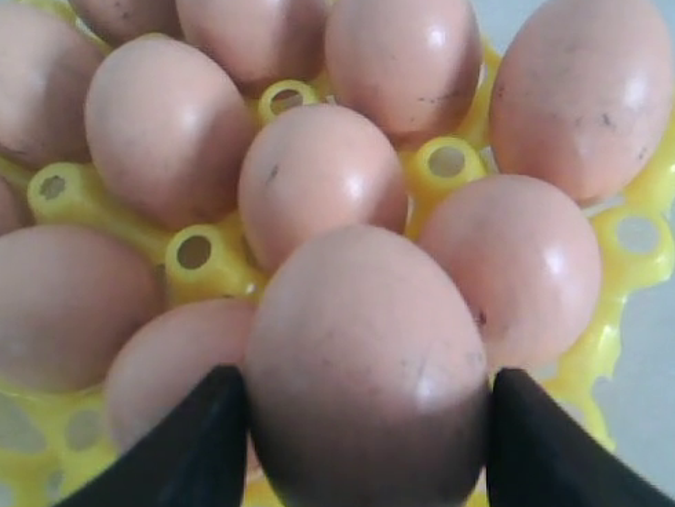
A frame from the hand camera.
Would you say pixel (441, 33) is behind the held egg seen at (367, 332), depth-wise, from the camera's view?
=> yes
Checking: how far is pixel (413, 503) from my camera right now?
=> 10.1 cm
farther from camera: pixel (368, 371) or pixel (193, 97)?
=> pixel (193, 97)
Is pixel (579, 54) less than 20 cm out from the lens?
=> yes
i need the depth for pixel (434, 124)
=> 17.8 cm
